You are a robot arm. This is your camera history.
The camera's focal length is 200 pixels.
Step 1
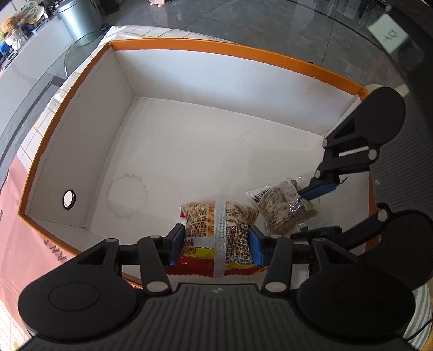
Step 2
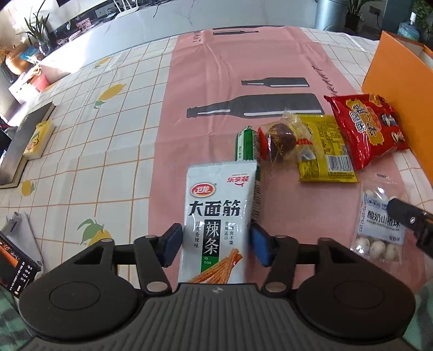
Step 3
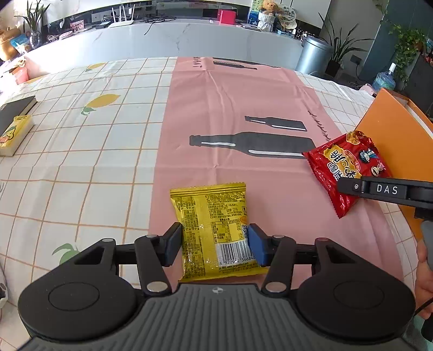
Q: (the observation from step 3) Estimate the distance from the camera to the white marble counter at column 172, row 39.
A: About 1239 mm.
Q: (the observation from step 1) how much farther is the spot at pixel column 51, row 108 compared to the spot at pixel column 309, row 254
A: Something like 177 mm.
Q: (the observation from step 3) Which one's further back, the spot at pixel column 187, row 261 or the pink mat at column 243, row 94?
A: My answer is the pink mat at column 243, row 94.
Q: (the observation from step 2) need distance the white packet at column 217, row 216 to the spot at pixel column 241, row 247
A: About 26 mm apart.
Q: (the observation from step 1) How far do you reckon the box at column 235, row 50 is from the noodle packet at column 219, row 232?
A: It comes to 165 mm.
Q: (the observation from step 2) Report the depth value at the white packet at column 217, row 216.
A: Close to 134 mm.
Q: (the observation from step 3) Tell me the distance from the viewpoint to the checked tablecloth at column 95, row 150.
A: The camera is 205 mm from the checked tablecloth at column 95, row 150.
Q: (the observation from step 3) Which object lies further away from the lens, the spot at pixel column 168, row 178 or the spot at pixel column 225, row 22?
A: The spot at pixel column 225, row 22 is further.
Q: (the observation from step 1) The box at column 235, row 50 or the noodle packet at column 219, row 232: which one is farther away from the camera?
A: The box is farther.
